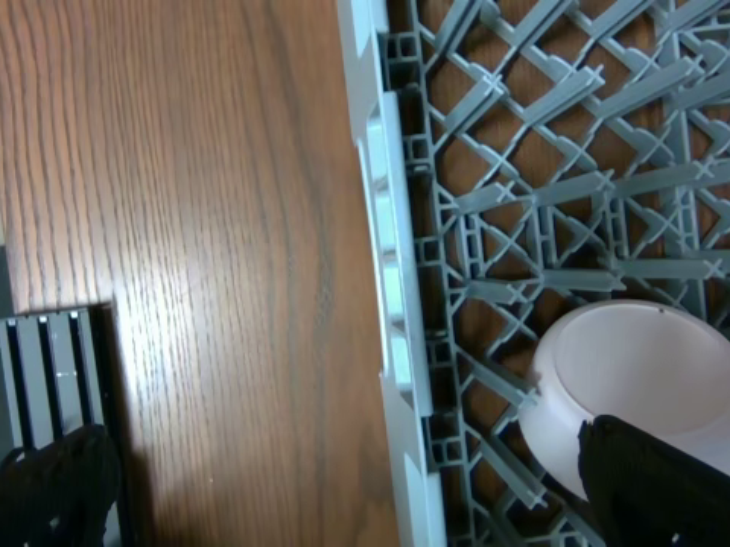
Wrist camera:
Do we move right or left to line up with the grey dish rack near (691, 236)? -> right
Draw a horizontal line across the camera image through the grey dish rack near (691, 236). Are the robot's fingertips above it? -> no
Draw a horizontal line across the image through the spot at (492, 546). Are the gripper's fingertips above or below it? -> above
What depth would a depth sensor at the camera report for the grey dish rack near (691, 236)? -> 32.8 cm
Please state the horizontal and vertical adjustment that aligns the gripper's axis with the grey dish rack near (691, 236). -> right by 23.5 cm, down by 4.9 cm
